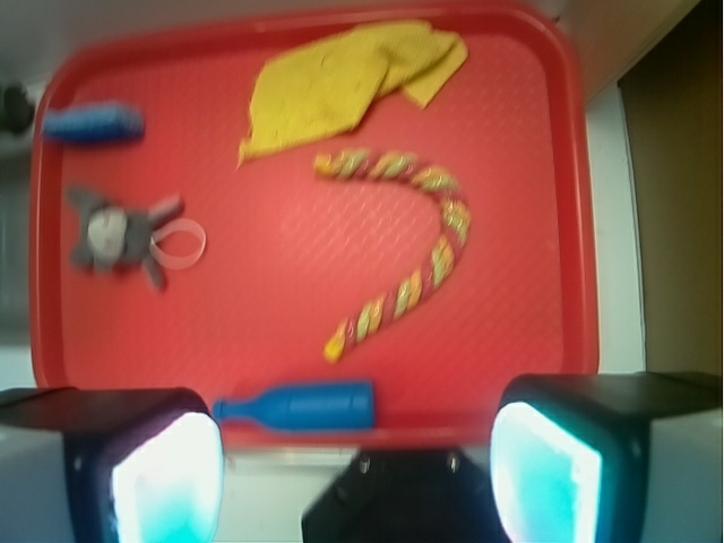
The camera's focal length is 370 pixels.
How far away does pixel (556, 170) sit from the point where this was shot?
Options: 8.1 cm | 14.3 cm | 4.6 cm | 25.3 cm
25.3 cm
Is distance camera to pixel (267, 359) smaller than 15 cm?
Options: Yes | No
No
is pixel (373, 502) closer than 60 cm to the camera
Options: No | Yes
Yes
